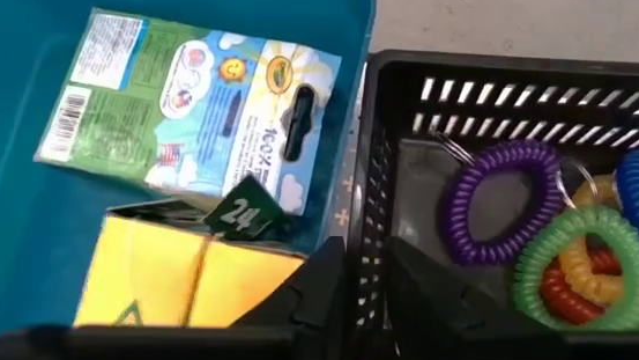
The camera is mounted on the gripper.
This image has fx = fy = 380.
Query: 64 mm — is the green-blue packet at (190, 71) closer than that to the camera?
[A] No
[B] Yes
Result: A
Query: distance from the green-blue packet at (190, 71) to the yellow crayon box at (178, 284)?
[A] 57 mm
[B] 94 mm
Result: B
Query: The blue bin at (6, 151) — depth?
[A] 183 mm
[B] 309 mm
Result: A
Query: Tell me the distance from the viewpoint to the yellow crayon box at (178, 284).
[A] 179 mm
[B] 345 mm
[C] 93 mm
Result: C
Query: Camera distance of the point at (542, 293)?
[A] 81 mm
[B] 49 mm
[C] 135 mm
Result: C
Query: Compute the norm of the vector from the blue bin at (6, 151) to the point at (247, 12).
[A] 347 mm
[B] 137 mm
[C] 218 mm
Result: B
